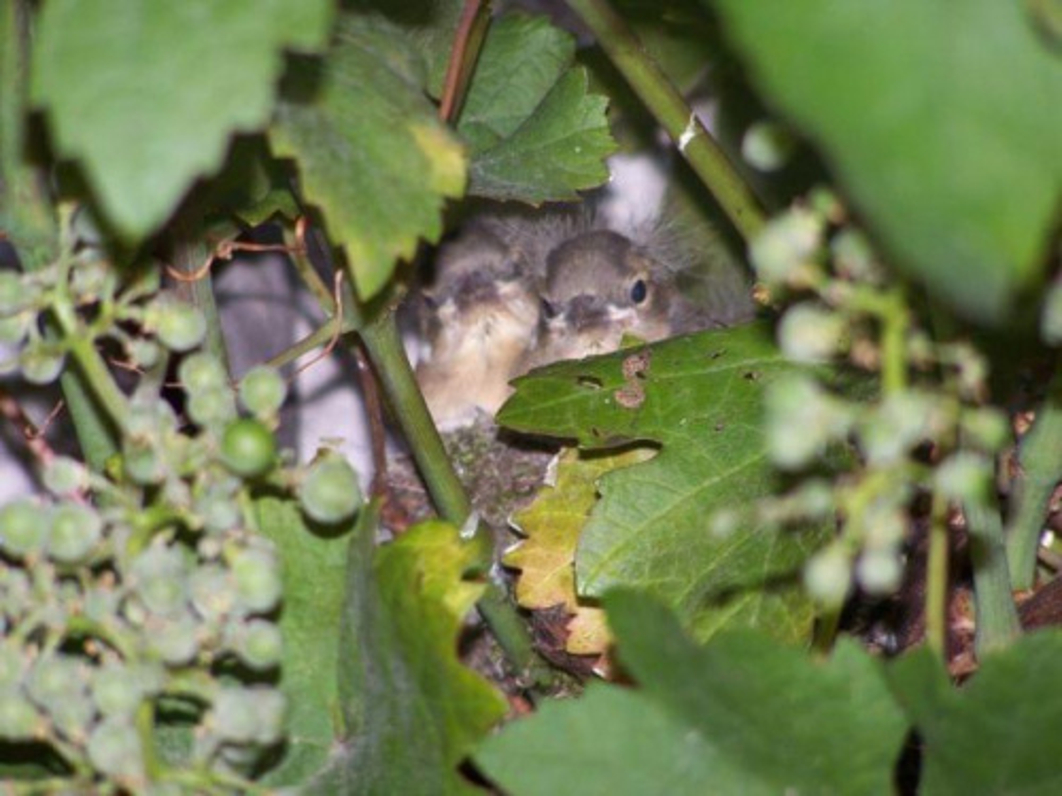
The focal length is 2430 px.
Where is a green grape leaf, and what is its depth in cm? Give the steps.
Position in the image: (680, 478)
Edge pixels: (617, 355), (778, 635)
Size in pixels = √((778 − 617)² + (635 − 355)²) = 323 px
True size ≈ 6.5 cm
Depth = focal length × true size / size in pixels = 2430 × 6.5 / 323 = 48.9 cm
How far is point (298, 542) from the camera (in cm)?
43.8
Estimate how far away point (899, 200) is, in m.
0.32
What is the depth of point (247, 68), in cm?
34.8
